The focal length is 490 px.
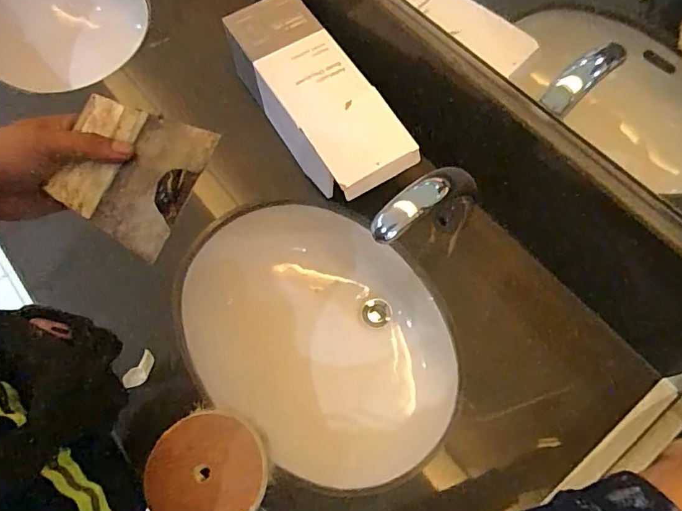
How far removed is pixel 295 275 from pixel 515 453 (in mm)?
432

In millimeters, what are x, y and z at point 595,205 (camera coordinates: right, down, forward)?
(332, -65, 639)

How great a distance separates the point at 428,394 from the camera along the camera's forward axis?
79.0cm

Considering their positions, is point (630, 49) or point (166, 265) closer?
point (166, 265)

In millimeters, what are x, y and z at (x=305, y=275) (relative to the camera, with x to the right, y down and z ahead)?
(-61, 34, 849)

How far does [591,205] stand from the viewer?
0.642m

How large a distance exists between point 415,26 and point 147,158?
15.50 inches

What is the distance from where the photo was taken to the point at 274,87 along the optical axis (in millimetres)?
693

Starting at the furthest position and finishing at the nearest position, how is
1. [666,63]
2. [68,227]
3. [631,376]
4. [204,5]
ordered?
1. [204,5]
2. [666,63]
3. [68,227]
4. [631,376]

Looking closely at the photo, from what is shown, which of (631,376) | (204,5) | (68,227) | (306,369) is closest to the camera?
(631,376)

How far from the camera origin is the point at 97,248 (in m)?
0.723

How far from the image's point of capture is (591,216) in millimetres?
645

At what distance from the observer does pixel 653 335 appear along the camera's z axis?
626mm

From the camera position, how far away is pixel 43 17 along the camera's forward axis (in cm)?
108.5

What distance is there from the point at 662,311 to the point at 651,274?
0.160 feet

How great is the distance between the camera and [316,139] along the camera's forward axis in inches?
26.06

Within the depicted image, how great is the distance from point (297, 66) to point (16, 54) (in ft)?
2.720

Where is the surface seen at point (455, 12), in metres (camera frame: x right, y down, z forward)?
(0.175, -0.371, 0.753)

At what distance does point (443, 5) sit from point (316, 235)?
16.26 inches

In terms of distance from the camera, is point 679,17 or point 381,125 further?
point 679,17

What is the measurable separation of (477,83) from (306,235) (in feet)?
1.250

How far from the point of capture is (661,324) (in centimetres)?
62.1

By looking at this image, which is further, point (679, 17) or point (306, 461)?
point (679, 17)
